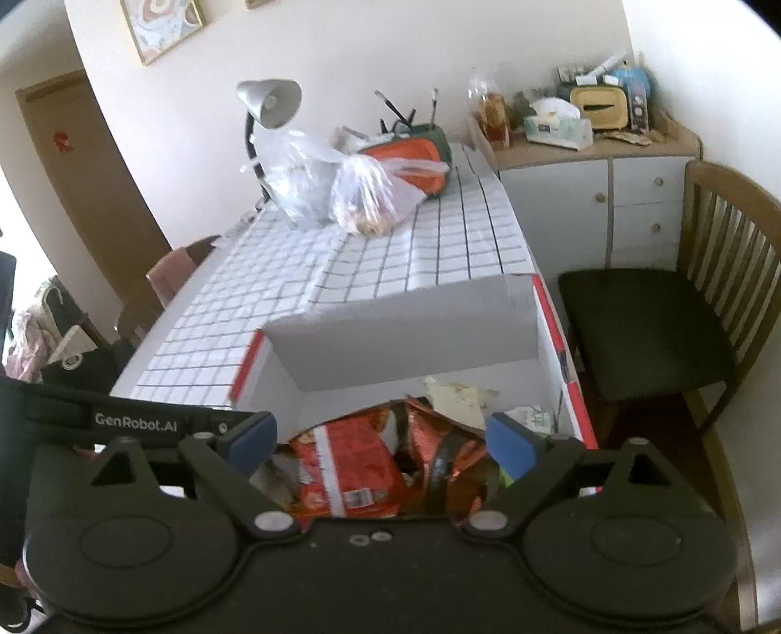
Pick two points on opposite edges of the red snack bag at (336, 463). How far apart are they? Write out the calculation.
Physical span ≈ 7.6 cm
Edges: (299, 465), (394, 461)
Span in the image = √((394 - 299)² + (465 - 461)²) = 95 px
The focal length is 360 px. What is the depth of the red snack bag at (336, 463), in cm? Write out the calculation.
Distance = focal length · physical span / span in the image = 360 · 7.6 / 95 = 28.8 cm
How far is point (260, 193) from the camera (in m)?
1.150
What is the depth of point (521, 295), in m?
0.305
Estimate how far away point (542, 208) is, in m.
0.773
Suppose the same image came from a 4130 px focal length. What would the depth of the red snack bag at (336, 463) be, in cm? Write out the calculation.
Distance = focal length · physical span / span in the image = 4130 · 7.6 / 95 = 330.4 cm
